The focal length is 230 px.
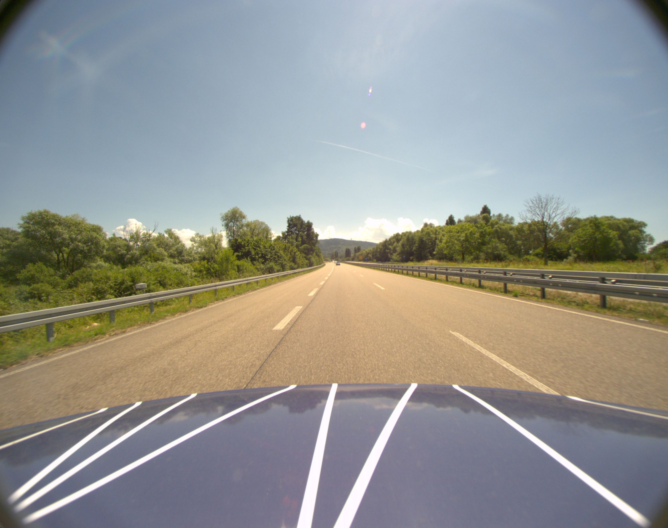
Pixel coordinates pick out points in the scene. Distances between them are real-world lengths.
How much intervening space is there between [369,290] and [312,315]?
5966 mm

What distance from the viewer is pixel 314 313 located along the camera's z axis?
25.7 ft

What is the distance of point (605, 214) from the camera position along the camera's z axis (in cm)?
7443

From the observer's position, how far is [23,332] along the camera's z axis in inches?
183

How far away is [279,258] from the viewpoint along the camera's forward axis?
32650 millimetres

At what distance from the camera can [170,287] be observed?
1249 centimetres

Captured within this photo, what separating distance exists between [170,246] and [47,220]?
17.0 metres

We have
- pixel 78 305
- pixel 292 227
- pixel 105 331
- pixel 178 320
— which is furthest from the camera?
pixel 292 227

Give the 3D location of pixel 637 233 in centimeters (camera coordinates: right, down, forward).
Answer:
(8606, -931, 6680)

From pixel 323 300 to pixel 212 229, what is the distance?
53.3m

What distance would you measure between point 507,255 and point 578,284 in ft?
230

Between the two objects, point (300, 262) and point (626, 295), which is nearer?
point (626, 295)

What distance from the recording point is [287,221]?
58422 mm

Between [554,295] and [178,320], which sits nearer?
[178,320]

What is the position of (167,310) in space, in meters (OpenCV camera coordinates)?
(-7.02, 1.84, 9.82)

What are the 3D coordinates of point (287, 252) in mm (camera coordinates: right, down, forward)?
(-8032, -2449, 39426)

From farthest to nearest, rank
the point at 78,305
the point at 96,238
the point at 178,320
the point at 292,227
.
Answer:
the point at 292,227 > the point at 96,238 > the point at 78,305 > the point at 178,320

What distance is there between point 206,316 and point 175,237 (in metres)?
48.9

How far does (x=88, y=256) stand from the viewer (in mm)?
39025

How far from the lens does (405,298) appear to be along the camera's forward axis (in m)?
9.93

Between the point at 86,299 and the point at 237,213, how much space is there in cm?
6595

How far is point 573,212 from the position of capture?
2798 cm

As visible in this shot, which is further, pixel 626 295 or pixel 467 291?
pixel 467 291
